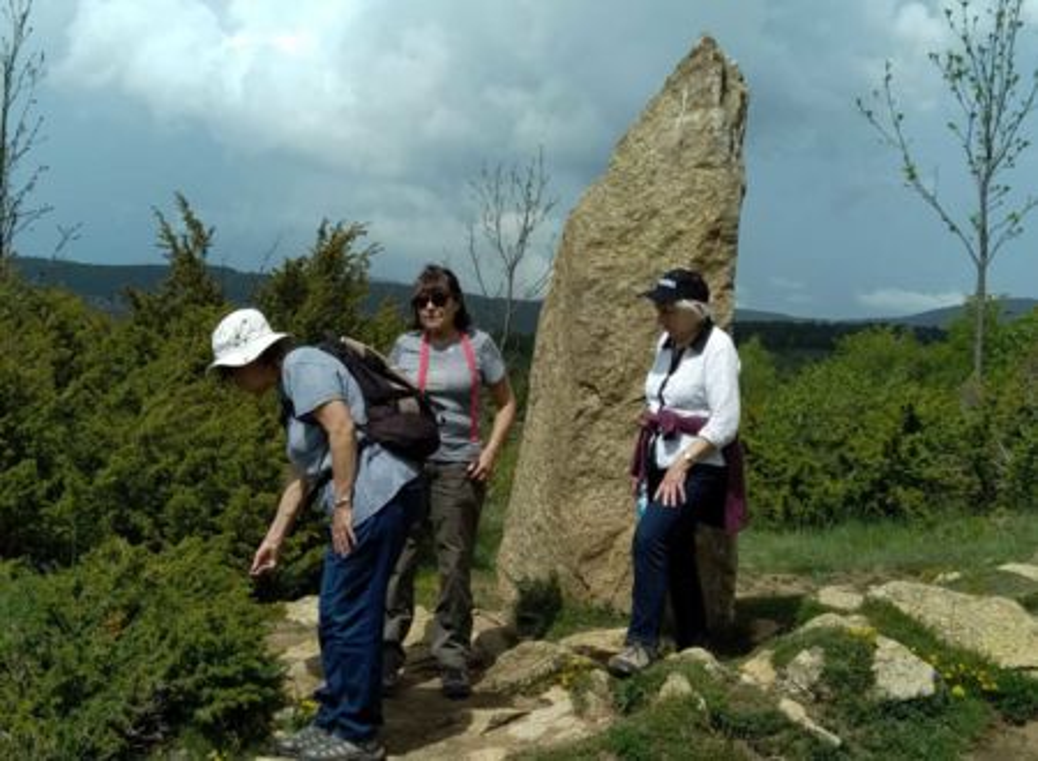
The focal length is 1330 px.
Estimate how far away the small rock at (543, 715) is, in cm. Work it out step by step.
Edge pixels: (516, 741), (570, 693)
Real span ≈ 31.3 cm
Span in the image = √((570 − 516)² + (741 − 693)²) = 72 px
Depth = focal length × real span ÷ span in the image = 1330 × 31.3 ÷ 72 = 578.2 cm
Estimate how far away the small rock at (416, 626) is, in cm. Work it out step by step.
Edge pixels: (422, 605), (407, 648)
Real span ≈ 25.0 cm
Span in the image = √((422 − 407)² + (648 − 605)²) = 46 px
Depth = focal length × real span ÷ span in the image = 1330 × 25.0 ÷ 46 = 722.8 cm
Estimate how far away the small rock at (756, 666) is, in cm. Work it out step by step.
Edge pixels: (739, 673), (778, 673)
Real span ≈ 17.7 cm
Span in the image = 778 − 739 = 39 px
Depth = focal length × real span ÷ span in the image = 1330 × 17.7 ÷ 39 = 603.6 cm
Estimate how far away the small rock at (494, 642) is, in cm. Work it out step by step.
Edge pixels: (485, 610), (485, 667)
Real span ≈ 30.2 cm
Span in the image = 667 − 610 = 57 px
Depth = focal length × real span ÷ span in the image = 1330 × 30.2 ÷ 57 = 704.7 cm
